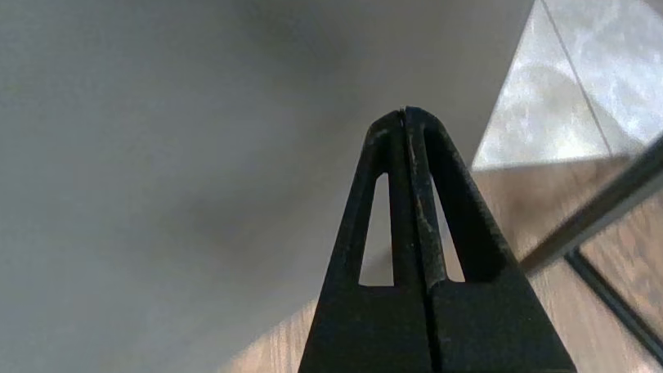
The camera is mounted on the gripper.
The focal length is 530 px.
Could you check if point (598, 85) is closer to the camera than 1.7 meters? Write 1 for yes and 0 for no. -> 1
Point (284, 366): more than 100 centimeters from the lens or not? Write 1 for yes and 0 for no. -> 0
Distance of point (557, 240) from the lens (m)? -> 0.630 meters
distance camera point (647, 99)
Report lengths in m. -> 0.971 meters
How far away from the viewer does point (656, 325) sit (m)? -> 0.776 meters
